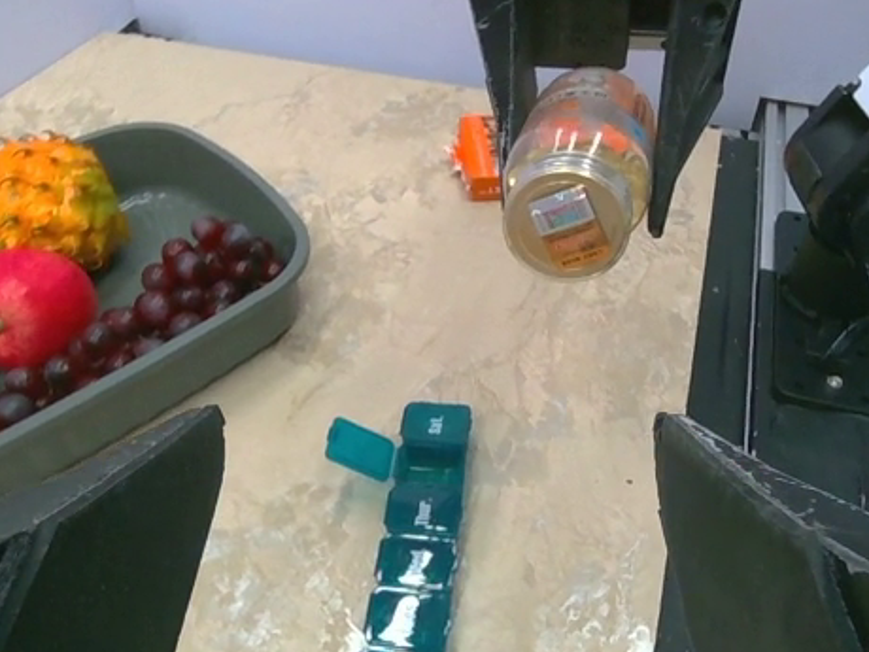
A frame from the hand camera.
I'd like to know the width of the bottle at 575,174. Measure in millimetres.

49 millimetres wide.

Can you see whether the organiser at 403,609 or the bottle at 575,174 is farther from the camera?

The organiser is farther.

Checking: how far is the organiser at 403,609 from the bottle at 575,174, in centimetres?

I get 23.2 centimetres.

